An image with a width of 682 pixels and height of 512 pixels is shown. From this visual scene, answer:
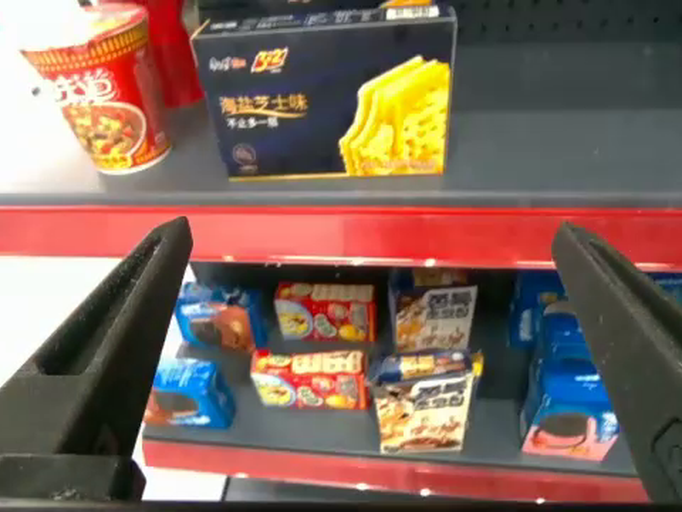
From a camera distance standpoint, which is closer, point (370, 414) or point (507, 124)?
point (507, 124)

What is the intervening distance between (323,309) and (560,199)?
42.7 centimetres

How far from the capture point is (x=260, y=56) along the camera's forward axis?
0.287 meters

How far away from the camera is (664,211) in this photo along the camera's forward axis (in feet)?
0.970

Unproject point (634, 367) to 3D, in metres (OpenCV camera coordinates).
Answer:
(0.057, 0.022, 0.090)

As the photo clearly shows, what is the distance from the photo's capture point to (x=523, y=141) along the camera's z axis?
359 millimetres

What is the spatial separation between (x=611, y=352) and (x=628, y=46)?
50.6 cm

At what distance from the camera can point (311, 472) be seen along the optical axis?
0.617 meters

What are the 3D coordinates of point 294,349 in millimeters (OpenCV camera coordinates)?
(-72, 145, 711)

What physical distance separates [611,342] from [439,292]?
0.492 metres

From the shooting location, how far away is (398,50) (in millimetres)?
278

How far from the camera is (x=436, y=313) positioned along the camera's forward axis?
23.96 inches

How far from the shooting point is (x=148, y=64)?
0.345m

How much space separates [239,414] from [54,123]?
422 millimetres

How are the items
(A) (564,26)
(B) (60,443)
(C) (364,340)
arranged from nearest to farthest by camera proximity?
1. (B) (60,443)
2. (A) (564,26)
3. (C) (364,340)

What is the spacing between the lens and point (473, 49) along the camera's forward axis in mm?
505

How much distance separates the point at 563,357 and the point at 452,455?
0.597 ft

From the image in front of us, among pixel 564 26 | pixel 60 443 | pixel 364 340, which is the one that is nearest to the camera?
pixel 60 443

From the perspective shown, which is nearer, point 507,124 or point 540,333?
point 507,124

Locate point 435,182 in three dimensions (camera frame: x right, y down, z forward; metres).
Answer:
(0.065, -0.050, 0.328)

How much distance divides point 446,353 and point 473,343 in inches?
7.72

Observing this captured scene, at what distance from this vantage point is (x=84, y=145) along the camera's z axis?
369 millimetres
